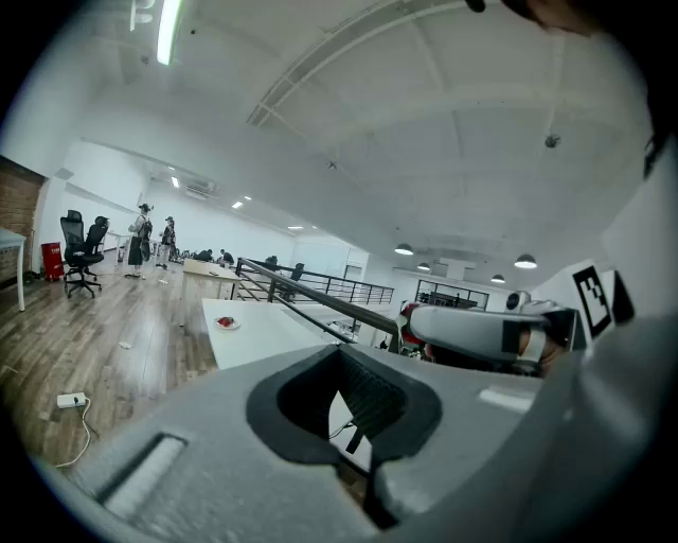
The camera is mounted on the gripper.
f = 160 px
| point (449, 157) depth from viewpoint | 234.9 cm |
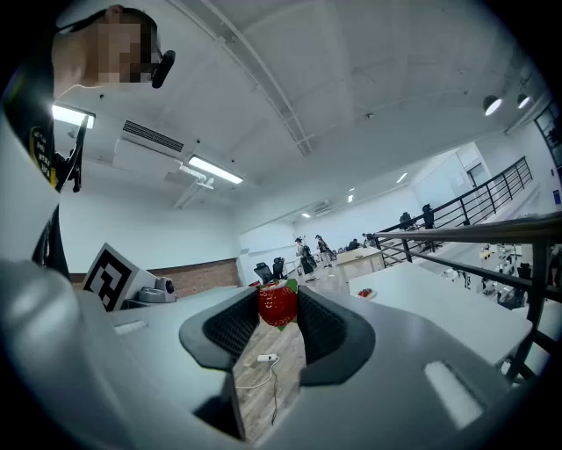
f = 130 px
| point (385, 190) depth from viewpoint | 494.0 cm |
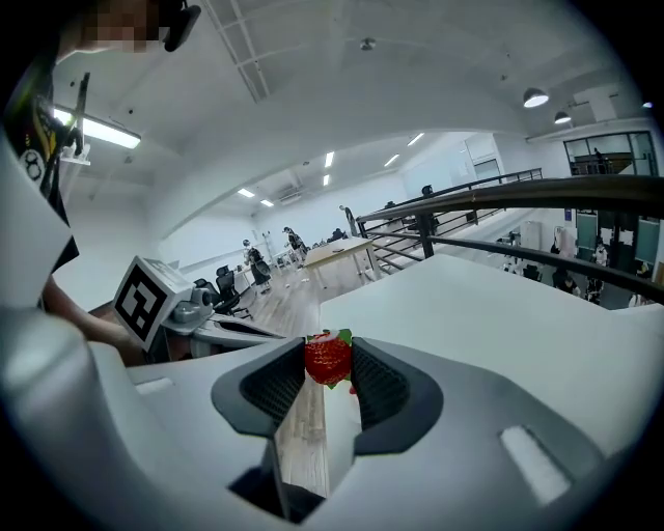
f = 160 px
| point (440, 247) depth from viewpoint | 242.8 cm |
